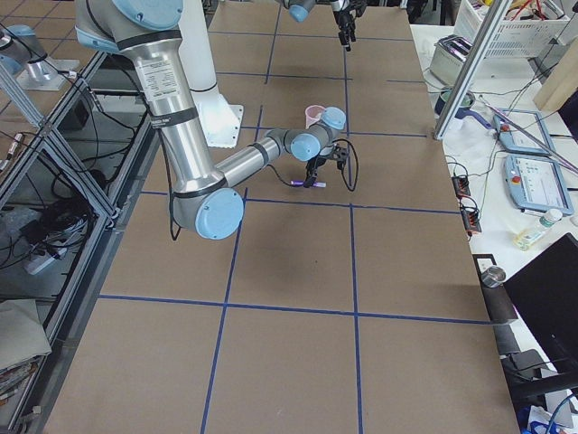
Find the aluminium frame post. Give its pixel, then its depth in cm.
(473, 67), 115.4 cm
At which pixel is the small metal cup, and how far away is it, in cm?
(493, 277), 108.8 cm
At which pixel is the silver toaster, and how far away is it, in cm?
(451, 52), 173.6 cm
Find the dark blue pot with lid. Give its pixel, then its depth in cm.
(464, 110), 163.1 cm
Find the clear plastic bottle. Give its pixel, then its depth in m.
(523, 240), 1.223 m
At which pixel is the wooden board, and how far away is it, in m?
(563, 80), 1.588 m
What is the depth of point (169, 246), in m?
1.144
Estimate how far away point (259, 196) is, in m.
1.262
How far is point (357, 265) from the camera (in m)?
1.099
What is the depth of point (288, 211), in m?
1.225
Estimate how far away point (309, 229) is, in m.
1.181
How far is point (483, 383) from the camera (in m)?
0.898
